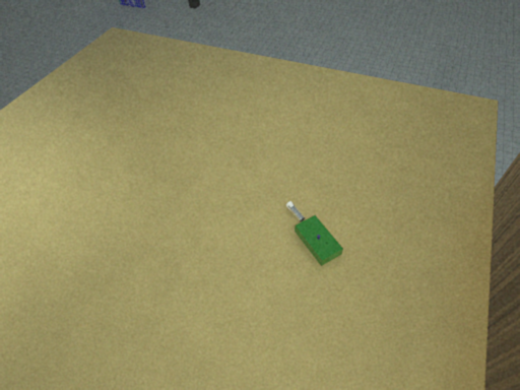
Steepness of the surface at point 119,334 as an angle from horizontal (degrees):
0
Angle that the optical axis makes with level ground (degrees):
51
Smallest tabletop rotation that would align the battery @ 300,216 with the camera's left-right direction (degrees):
58
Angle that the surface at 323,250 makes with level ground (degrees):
1
